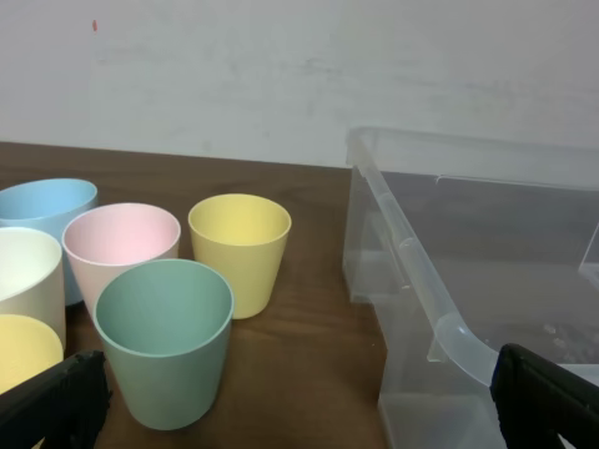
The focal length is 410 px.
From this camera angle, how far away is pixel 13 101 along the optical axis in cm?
56.1

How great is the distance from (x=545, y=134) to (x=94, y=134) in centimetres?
67.3

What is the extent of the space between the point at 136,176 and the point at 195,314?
0.34 metres

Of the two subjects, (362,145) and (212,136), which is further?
(212,136)

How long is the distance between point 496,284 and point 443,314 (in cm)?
27.7

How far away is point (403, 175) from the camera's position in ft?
1.25

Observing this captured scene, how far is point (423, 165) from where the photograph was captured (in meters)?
0.38

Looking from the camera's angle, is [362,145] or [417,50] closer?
[362,145]

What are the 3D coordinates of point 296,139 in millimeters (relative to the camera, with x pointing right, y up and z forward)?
(-5, 127, 605)

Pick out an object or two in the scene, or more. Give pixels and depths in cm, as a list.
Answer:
- green cup [166, 337]: 27.6 cm

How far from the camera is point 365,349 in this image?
1.065ft

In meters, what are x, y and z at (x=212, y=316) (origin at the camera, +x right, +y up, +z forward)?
(-0.054, -0.057, 0.252)

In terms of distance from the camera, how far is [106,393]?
3.73 inches

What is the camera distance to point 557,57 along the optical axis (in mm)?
554

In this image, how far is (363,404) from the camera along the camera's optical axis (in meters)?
0.28

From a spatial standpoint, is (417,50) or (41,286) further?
(417,50)

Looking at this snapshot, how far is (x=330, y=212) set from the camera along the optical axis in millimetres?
512

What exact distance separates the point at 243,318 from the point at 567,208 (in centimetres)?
34.4
